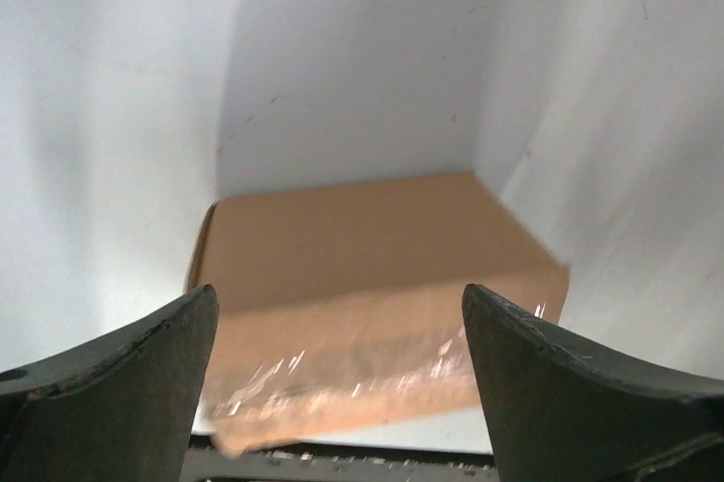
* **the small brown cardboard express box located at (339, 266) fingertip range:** 2.5 inches
